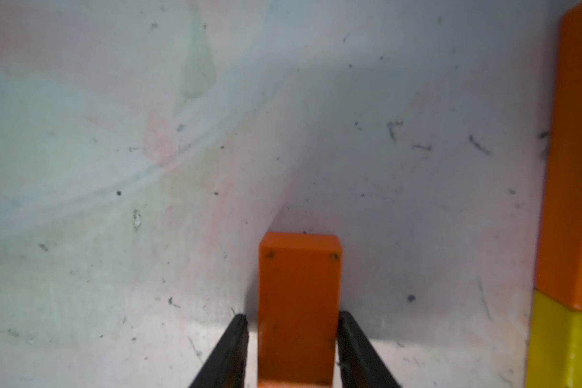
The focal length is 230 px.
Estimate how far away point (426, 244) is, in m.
0.088
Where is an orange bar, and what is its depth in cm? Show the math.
Location: (299, 273)
Edge pixels: (258, 310), (338, 311)
Size in the image = sqrt((338 - 258)**2 + (311 - 310)**2) = 80 px
True size ~ 2.8 cm
Distance from the camera = focal length * true size / size in the image = 230 * 2.8 / 80 = 8.1 cm
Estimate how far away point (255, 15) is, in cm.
8.2
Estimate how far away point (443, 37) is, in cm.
7.8
